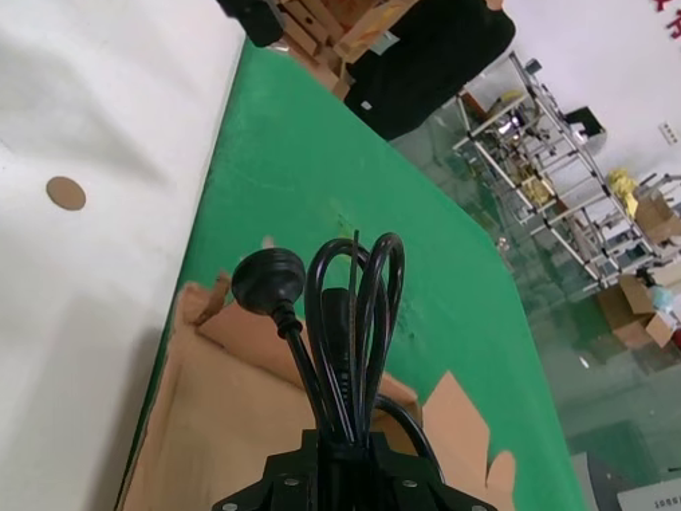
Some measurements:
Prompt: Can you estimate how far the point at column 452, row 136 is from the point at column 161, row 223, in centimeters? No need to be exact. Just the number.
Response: 439

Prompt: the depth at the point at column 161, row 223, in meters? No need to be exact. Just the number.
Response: 0.38

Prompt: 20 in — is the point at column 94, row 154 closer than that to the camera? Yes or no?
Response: yes

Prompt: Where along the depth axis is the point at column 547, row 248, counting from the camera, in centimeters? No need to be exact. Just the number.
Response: 478

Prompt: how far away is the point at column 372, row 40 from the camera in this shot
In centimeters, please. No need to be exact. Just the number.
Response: 186

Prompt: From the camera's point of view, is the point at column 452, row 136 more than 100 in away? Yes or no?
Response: yes

